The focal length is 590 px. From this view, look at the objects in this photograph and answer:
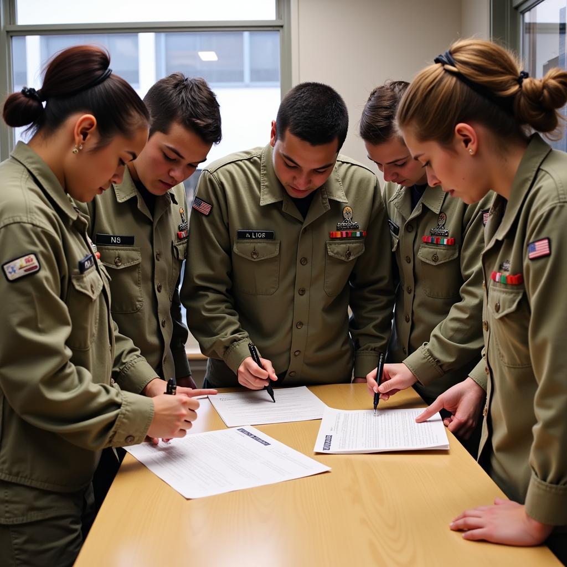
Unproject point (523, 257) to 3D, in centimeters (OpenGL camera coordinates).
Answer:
(42, 5, -103)

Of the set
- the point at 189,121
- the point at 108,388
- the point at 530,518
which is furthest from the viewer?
the point at 189,121

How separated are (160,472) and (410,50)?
9.43ft

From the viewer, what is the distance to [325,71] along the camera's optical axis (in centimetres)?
335

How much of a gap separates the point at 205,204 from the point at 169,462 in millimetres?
847

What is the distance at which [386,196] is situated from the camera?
2062 mm

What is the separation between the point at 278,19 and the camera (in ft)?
11.2

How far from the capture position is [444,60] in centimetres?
113

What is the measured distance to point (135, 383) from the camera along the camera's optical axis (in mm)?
1536

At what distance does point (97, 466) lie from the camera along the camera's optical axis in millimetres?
1298

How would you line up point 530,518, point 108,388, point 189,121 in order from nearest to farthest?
point 530,518, point 108,388, point 189,121

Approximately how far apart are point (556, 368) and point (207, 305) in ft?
3.59

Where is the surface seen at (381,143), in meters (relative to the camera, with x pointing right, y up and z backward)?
(0.29, 0.42, -1.78)

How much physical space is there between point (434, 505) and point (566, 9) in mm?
2212

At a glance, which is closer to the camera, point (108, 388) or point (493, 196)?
point (108, 388)

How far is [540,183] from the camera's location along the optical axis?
99 centimetres

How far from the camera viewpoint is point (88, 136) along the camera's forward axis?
1.17m

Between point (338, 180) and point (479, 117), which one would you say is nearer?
point (479, 117)

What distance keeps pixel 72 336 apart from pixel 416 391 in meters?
1.10

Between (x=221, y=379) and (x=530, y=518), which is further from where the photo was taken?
(x=221, y=379)

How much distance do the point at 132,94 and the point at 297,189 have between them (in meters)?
0.67

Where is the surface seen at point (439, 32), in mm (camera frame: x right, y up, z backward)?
(880, 1410, -3328)

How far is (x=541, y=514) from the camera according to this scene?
94 cm
